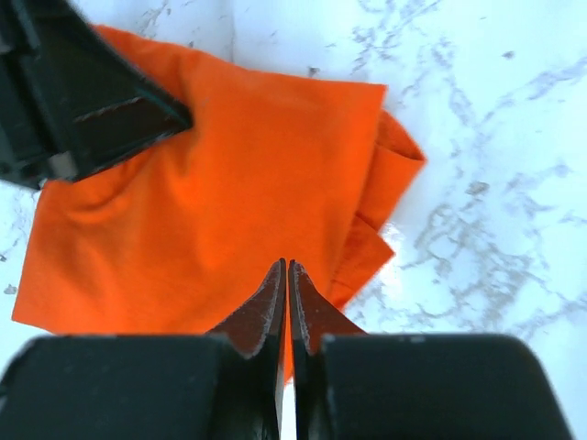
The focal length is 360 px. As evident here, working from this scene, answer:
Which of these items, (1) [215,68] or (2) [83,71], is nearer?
(2) [83,71]

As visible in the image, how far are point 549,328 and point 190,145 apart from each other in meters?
0.248

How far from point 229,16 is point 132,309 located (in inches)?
7.65

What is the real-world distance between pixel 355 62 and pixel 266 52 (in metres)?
0.058

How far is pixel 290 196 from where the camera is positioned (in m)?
0.198

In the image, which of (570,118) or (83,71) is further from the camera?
(570,118)

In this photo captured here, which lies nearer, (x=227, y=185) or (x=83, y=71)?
(x=83, y=71)

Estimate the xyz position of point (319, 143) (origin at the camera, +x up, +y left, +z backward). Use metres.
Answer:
(0.042, -0.015, -0.194)

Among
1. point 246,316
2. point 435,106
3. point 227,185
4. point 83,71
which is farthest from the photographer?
point 435,106

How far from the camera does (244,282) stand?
0.664 ft

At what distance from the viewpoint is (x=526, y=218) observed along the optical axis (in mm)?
221

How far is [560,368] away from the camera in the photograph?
0.225 m

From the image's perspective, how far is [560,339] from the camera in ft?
0.733

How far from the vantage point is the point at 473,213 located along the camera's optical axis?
0.224 m

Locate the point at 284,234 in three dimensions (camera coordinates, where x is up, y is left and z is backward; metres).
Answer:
(-0.007, 0.004, -0.199)

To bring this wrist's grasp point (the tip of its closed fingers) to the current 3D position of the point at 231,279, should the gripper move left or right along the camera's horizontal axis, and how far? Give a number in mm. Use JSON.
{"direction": "left", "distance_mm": 32}

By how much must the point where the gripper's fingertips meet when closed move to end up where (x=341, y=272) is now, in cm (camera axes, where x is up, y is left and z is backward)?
(-1.0, -3.1, -6.2)

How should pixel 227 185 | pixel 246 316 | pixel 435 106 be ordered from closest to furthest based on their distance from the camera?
pixel 246 316, pixel 227 185, pixel 435 106

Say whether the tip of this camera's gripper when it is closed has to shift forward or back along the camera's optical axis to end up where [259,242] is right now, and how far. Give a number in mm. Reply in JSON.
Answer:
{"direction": "forward", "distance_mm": 52}

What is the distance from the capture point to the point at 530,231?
0.221 m

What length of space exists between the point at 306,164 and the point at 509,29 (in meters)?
0.151

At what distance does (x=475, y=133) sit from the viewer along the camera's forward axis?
0.725 ft

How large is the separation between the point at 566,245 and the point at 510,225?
3.5 centimetres

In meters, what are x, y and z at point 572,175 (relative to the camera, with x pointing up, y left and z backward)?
(0.028, -0.171, -0.216)

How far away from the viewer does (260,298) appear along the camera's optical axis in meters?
0.103

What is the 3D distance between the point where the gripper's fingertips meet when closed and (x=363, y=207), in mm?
80

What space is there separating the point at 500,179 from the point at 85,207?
0.838 ft
